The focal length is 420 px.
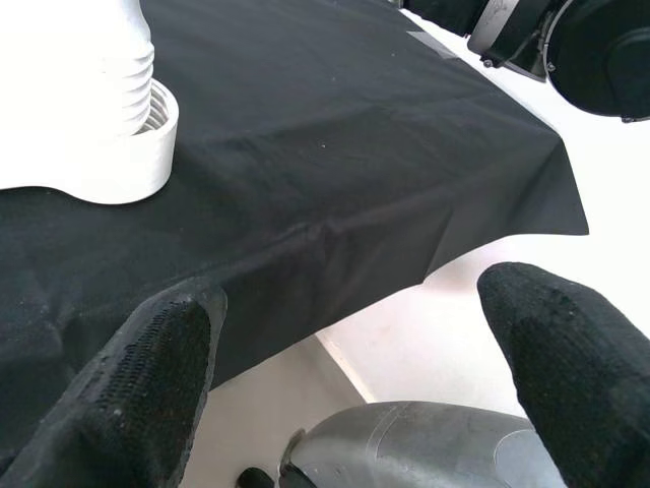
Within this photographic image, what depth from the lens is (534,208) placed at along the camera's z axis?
1.674 ft

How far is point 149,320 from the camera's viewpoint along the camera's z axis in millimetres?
73

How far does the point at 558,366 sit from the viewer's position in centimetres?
7.1

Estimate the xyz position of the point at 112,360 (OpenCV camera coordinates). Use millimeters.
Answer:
(-34, 19, 65)

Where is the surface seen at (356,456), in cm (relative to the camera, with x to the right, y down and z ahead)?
(2.2, 16.3, 31.5)

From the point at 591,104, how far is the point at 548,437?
0.538 ft

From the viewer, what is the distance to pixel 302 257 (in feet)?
0.815

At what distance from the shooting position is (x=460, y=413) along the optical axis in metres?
0.294

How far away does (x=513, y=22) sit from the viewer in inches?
7.43

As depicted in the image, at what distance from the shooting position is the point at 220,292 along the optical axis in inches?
3.83

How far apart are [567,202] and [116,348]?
22.12 inches

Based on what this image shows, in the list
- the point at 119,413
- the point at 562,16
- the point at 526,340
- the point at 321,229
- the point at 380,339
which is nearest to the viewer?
the point at 119,413

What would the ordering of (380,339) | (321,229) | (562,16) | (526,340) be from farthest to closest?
(380,339) → (321,229) → (562,16) → (526,340)

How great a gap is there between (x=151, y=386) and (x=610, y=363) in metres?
0.070

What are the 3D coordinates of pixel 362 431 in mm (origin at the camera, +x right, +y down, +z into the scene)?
(26, 148, 325)

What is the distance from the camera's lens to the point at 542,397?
0.250ft

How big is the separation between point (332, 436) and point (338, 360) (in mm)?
528

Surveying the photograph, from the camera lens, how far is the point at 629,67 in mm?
164

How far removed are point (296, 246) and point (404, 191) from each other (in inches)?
4.52

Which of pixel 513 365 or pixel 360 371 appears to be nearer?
pixel 513 365

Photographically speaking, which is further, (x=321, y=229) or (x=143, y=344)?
(x=321, y=229)
